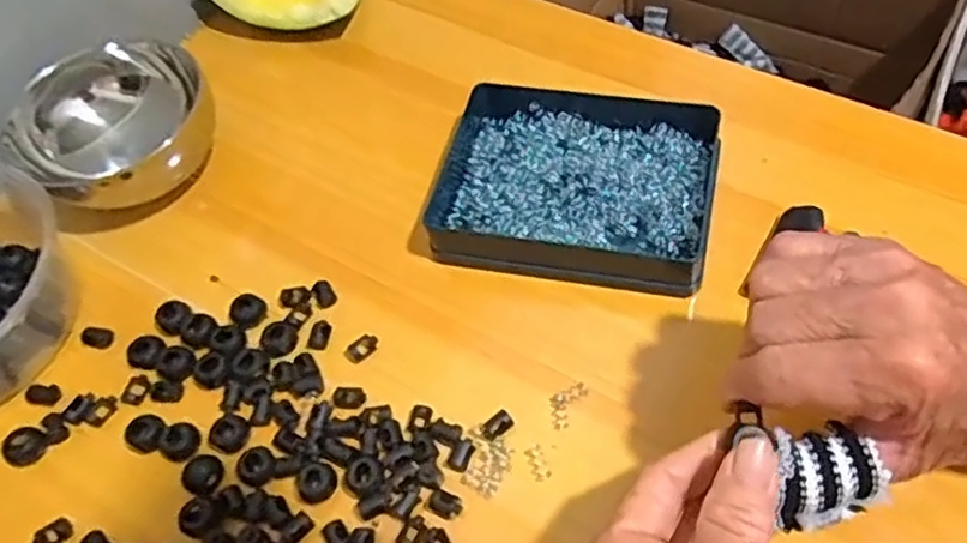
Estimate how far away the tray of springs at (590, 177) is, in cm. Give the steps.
Endpoints: (433, 177), (711, 218)
Real size ≈ 15.8 cm
Size in pixels = √((711 − 433)² + (218 − 177)²) = 281 px
Focal length ≈ 760 px
Depth = focal length × real size ÷ size in pixels = 760 × 15.8 ÷ 281 = 42.7 cm
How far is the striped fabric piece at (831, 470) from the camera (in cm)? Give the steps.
Endpoints: (779, 476), (892, 476)
Real size ≈ 4.0 cm
Size in pixels = 892 − 779 = 113 px
Depth = focal length × real size ÷ size in pixels = 760 × 4.0 ÷ 113 = 26.9 cm
